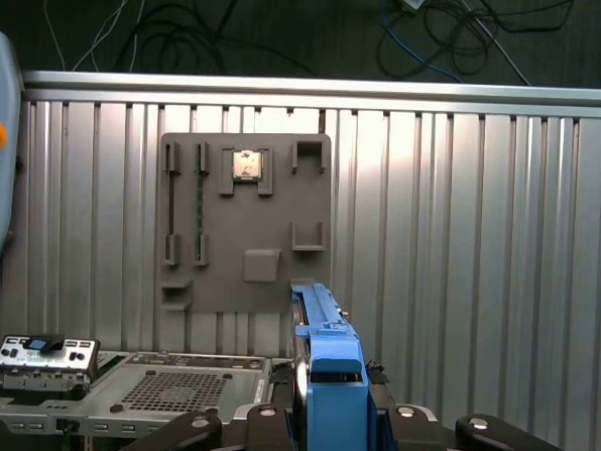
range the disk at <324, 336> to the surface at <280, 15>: 137.8 centimeters
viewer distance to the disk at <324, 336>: 14.7 centimeters
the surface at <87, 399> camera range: 35.0 centimeters
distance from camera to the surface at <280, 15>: 131.5 centimeters
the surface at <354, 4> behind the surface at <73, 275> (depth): 82.6 centimeters
